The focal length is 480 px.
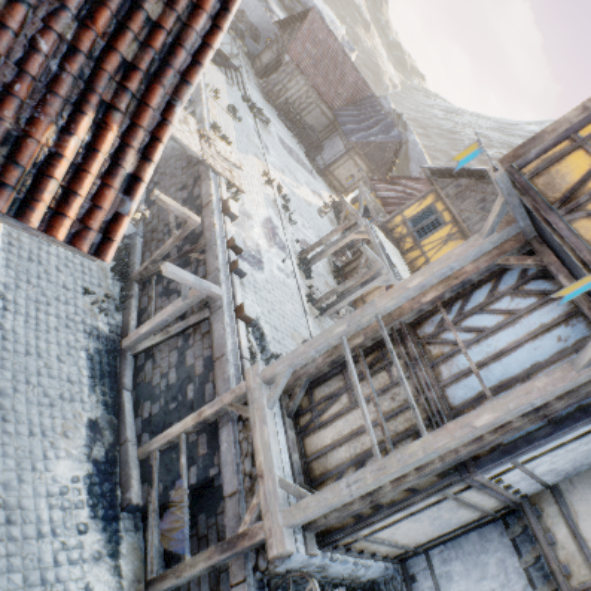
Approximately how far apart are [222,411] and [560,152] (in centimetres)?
792

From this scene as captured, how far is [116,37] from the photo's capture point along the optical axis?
3.73 m

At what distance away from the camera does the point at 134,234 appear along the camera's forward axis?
1643 centimetres

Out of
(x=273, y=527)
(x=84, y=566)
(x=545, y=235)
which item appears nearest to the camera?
(x=545, y=235)

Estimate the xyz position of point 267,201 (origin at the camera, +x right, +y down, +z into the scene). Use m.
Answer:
(-1.13, -3.97, 19.81)

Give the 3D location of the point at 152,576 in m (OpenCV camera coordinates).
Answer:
(-2.58, 5.11, 9.26)

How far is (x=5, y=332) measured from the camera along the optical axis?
10.9 meters

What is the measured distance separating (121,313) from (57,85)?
37.3ft

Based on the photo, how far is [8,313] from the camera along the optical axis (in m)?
11.3

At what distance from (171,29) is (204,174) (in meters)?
12.7

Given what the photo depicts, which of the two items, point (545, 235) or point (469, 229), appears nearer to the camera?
point (545, 235)

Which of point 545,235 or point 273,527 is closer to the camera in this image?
point 545,235

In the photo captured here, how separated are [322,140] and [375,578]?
29558 millimetres

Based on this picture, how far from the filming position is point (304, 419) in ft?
32.4

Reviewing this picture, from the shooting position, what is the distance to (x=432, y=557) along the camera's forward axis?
10030mm

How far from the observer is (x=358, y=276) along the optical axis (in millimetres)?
16714

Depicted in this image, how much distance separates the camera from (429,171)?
21.1 m

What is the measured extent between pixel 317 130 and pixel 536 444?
31.2 metres

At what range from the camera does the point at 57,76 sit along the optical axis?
11.6 feet

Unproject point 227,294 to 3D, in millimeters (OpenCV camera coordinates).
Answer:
(-1771, -83, 12759)

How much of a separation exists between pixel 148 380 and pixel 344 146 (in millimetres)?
24348

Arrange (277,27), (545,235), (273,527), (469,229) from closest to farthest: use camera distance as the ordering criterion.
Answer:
(545,235) < (273,527) < (469,229) < (277,27)
